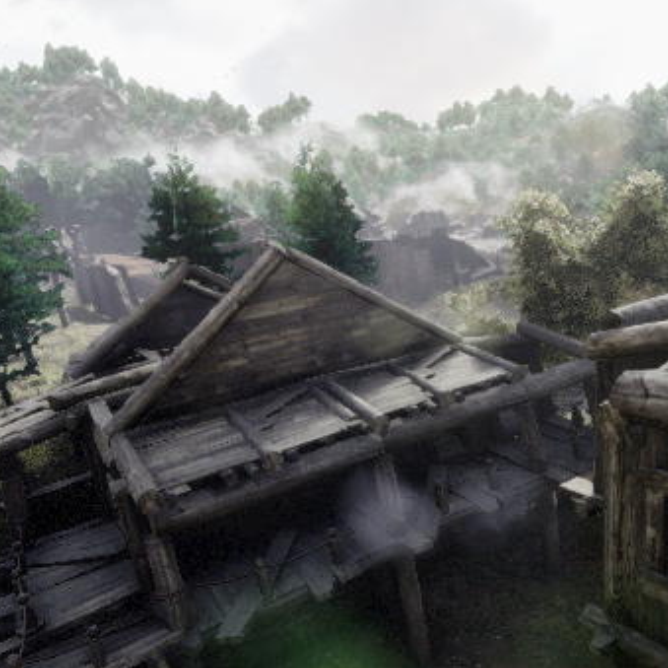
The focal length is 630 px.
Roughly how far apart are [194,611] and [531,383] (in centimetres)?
890

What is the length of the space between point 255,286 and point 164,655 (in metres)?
7.40

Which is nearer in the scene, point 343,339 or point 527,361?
point 343,339

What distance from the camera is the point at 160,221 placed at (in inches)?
1583

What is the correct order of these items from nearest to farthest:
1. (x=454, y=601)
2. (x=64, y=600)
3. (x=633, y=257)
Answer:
1. (x=64, y=600)
2. (x=454, y=601)
3. (x=633, y=257)

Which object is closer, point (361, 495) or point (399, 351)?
point (361, 495)

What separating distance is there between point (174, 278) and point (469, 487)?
12.9m

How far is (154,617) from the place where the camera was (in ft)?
39.4

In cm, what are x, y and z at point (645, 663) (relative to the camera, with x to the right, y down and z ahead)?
(334, 355, 602)

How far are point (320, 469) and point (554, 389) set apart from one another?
6.42m

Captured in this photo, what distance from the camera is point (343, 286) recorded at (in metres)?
15.1

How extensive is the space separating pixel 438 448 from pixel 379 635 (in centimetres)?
537

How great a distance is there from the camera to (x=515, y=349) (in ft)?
59.8

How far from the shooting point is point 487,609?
14090 mm

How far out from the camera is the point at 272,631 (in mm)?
14101

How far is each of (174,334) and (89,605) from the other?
15.7m

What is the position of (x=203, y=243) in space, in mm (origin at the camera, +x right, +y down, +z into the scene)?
(-7386, -5122, 40143)

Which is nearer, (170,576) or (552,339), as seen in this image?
(170,576)

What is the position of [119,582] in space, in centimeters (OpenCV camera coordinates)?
(-441, 526, 1357)

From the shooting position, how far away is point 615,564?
251 inches

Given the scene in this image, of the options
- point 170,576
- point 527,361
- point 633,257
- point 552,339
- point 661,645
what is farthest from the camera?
point 633,257

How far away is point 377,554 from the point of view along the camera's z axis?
12610 millimetres

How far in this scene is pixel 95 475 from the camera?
1941cm
